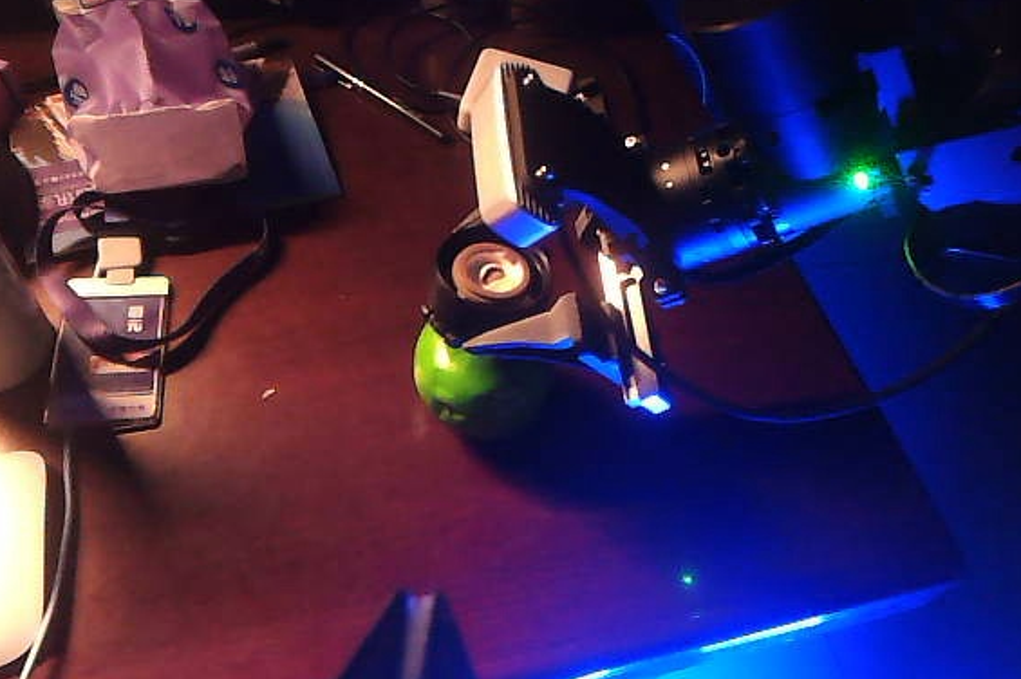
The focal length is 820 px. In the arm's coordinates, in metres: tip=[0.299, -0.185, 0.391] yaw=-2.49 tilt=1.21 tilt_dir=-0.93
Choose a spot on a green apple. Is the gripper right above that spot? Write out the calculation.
Green apple: pixel (468, 381)
Going straight down, the gripper lands: below the image
Offset right in the image ≈ 0.000 m
Offset up in the image ≈ 0.211 m
Image right, in the arm's axes = (cos(yaw), sin(yaw)) = (cos(-2.49), sin(-2.49)) = (-0.795, -0.606)
Image up, in the arm's axes = (-sin(yaw), cos(yaw)) = (0.606, -0.795)
Move = offset right · image right + offset up · image up = 0.000 · (-0.795, -0.606) + 0.211 · (0.606, -0.795) = (0.128, -0.168) m
Target = tip + move = (0.299, -0.185) + (0.128, -0.168) = (0.427, -0.353) m
Distance to move = √(0.128² + (-0.168)²) = 0.211 m
Lined up (within 0.02 m)? 0.211 ≥ 0.02, so no
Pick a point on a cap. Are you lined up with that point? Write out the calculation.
Cap: pixel (487, 275)
Going straight down, the gripper lands: below the image
Offset right in the image ≈ 0.008 m
Offset up in the image ≈ 0.241 m
Image right, in the arm's axes = (cos(yaw), sin(yaw)) = (cos(-2.49), sin(-2.49)) = (-0.795, -0.606)
Image up, in the arm's axes = (-sin(yaw), cos(yaw)) = (0.606, -0.795)
Move = offset right · image right + offset up · image up = 0.008 · (-0.795, -0.606) + 0.241 · (0.606, -0.795) = (0.140, -0.196) m
Target = tip + move = (0.299, -0.185) + (0.140, -0.196) = (0.439, -0.381) m
Distance to move = √(0.140² + (-0.196)²) = 0.241 m
Lined up (within 0.02 m)? 0.241 ≥ 0.02, so no
